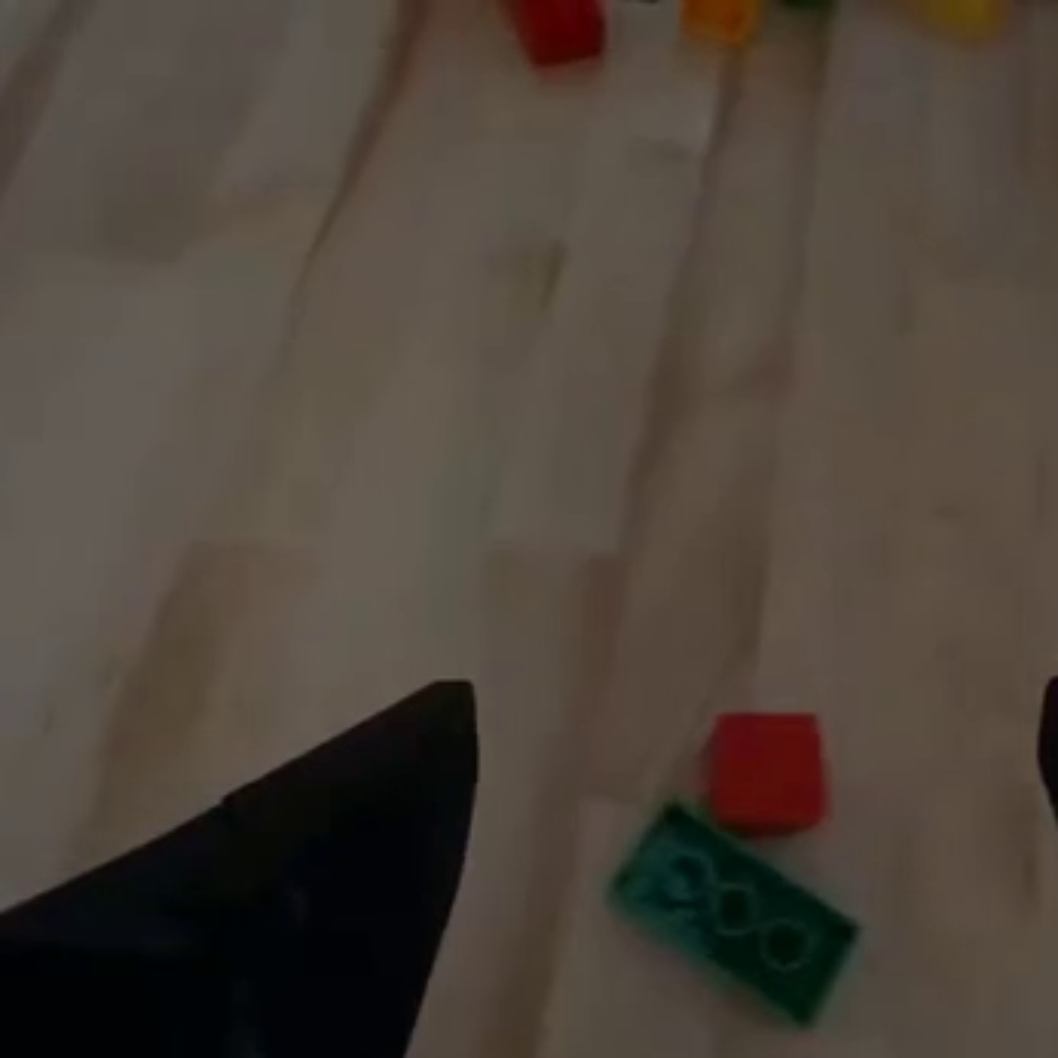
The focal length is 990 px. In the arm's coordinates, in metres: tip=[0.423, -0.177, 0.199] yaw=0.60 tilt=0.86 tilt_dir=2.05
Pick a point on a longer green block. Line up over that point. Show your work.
Longer green block: at (732, 909)
Spot straight below the gripper: (623, 953)
Offset right in the picture ≈ 0.028 m
Offset up in the picture ≈ 0.009 m
Picture right, in the arm's axes = (cos(yaw), sin(yaw)) = (cos(0.60), sin(0.60)) = (0.825, 0.565)
Picture up, in the arm's axes = (-sin(yaw), cos(yaw)) = (-0.565, 0.825)
Move = offset right × picture right + offset up × picture up = 0.028 × (0.825, 0.565) + 0.009 × (-0.565, 0.825) = (0.018, 0.023) m
Goal = tip + move = (0.423, -0.177) + (0.018, 0.023) = (0.441, -0.154) m
Length of the move = √(0.018² + 0.023²) = 0.029 m
Already lined up (within 0.02 m)? 0.029 ≥ 0.02, so no
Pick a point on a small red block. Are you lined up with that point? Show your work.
Small red block: at (765, 775)
Spot straight below the gripper: (623, 953)
Offset right in the picture ≈ 0.035 m
Offset up in the picture ≈ 0.043 m
Picture right, in the arm's axes = (cos(yaw), sin(yaw)) = (cos(0.60), sin(0.60)) = (0.825, 0.565)
Picture up, in the arm's axes = (-sin(yaw), cos(yaw)) = (-0.565, 0.825)
Move = offset right × picture right + offset up × picture up = 0.035 × (0.825, 0.565) + 0.043 × (-0.565, 0.825) = (0.005, 0.055) m
Goal = tip + move = (0.423, -0.177) + (0.005, 0.055) = (0.428, -0.122) m
Length of the move = √(0.005² + 0.055²) = 0.055 m
Lined up (within 0.02 m)? 0.055 ≥ 0.02, so no
